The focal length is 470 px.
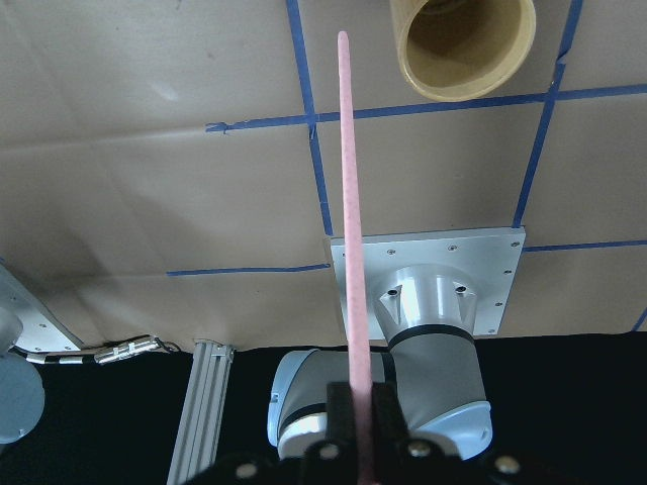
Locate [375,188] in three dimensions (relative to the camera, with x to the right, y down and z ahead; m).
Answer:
(0.055, -0.060, 0.553)

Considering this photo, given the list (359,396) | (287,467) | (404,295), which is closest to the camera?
(287,467)

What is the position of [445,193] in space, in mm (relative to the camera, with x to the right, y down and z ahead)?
(138, -55, 558)

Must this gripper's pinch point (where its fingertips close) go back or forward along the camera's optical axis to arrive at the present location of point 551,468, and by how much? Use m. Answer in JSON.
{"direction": "back", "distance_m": 0.052}

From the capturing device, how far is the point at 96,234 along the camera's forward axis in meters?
0.630

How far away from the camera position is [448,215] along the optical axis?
58.5cm

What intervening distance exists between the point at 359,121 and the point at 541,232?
0.970 feet

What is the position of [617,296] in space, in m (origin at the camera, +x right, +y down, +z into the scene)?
(0.439, 0.087, 0.711)

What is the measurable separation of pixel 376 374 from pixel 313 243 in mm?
190

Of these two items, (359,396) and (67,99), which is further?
(67,99)

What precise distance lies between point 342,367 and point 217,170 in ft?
0.916

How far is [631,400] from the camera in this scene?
0.765 metres

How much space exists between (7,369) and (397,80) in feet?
2.001

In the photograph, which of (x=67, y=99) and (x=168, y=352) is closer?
(x=67, y=99)

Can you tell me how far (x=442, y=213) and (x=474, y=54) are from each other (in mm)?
270

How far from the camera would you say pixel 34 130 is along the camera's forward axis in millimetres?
501

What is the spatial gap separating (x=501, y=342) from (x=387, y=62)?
1.958 feet

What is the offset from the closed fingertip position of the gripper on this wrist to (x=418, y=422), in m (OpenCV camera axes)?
(0.090, 0.148, 0.371)

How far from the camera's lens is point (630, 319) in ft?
2.497

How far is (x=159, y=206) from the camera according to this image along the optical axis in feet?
1.921

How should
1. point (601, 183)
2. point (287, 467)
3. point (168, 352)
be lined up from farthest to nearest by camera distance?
1. point (168, 352)
2. point (601, 183)
3. point (287, 467)

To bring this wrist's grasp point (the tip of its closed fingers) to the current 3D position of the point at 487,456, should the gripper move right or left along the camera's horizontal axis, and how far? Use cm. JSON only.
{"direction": "right", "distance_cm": 2.7}

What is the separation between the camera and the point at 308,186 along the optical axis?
55.4 cm

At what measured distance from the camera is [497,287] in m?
0.683

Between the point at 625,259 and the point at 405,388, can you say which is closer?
the point at 405,388

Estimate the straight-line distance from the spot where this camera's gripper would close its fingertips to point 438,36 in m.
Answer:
0.308

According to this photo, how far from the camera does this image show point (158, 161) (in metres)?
0.529
